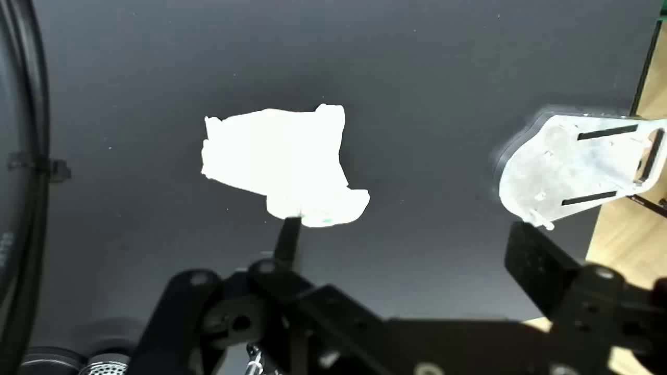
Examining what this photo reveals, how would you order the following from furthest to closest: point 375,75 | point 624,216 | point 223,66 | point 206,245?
point 624,216
point 206,245
point 375,75
point 223,66

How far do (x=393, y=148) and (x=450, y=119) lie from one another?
0.09 meters

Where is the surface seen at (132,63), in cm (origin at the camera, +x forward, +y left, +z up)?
(42.1, 22.4, 13.8)

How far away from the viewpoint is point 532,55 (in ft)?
1.68

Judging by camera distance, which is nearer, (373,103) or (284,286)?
(284,286)

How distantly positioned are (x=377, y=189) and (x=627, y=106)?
404mm

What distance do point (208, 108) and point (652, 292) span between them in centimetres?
44.3

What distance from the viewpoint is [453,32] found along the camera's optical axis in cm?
47.6

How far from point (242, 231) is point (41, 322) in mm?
321

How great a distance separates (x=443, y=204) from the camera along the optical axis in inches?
23.66

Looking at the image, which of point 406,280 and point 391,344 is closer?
point 391,344

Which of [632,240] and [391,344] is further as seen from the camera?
[632,240]

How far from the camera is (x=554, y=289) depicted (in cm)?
12.8

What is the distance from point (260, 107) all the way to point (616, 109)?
1.746 ft

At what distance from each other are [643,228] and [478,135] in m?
1.86

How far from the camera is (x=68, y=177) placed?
1.525ft

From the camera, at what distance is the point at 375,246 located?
0.61 meters

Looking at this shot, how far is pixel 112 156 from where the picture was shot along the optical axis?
464mm

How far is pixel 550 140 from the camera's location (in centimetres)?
56.5

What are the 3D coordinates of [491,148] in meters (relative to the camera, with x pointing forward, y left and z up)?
(0.568, -0.230, 0.061)

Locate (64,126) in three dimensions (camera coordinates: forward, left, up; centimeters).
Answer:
(43.8, 31.0, 7.2)

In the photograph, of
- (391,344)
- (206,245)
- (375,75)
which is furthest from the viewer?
(206,245)

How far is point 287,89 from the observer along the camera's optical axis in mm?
467
